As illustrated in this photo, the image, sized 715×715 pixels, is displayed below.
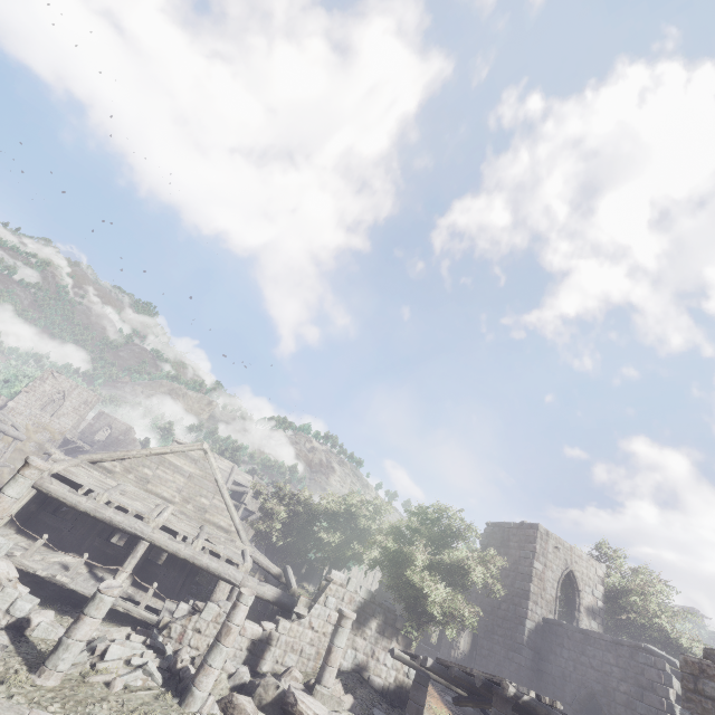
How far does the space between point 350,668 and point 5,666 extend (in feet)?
34.7

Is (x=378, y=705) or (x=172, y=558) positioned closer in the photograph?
(x=378, y=705)

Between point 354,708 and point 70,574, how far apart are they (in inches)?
418

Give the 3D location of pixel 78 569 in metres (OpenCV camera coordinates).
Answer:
(-10.04, 7.62, 12.88)

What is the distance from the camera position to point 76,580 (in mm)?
12625

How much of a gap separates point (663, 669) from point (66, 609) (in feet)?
76.0

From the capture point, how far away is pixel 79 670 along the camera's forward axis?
9.19 m

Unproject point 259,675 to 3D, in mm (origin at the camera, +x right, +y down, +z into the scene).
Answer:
(-3286, 10683, 12016)

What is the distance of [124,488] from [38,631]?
6.00 metres

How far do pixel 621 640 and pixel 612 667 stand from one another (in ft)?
3.84

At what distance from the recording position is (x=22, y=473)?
9430 mm

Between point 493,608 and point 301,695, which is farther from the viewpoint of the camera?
point 493,608

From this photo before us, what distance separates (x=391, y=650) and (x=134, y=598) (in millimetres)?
10008

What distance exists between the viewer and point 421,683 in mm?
12016

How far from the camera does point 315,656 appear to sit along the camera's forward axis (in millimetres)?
13227

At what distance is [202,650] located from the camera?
11.8 meters

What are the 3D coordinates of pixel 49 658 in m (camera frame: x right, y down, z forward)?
(-7.39, 7.22, 8.58)

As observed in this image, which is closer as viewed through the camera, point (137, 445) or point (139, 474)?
point (139, 474)

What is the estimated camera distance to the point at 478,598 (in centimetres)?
2202

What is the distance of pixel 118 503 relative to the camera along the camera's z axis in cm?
1422

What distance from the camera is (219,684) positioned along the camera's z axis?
1049 cm

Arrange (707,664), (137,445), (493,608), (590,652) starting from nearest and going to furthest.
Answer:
(707,664), (590,652), (493,608), (137,445)

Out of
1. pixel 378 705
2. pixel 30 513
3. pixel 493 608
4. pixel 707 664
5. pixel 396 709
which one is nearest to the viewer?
pixel 707 664
